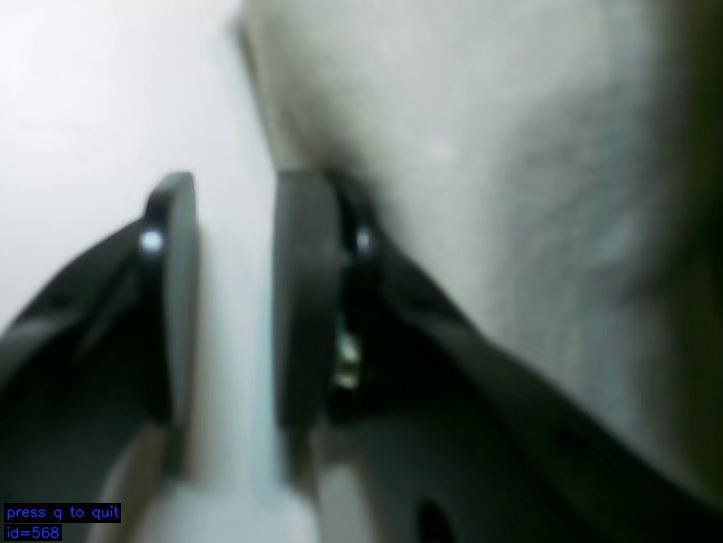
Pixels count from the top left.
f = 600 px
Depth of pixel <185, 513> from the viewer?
The camera is 10.4 centimeters from pixel <185, 513>.
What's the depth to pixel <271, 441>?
Close to 11.0 centimeters.
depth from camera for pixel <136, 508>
Roughly 10.2 centimeters.
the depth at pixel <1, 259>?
10.0 centimeters from the camera.
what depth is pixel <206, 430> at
Roughly 10.7 centimeters.
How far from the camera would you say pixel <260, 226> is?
Close to 11.7 centimeters.
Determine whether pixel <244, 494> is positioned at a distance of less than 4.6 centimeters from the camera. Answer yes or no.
no
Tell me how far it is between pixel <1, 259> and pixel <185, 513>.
It's about 5.7 centimeters.
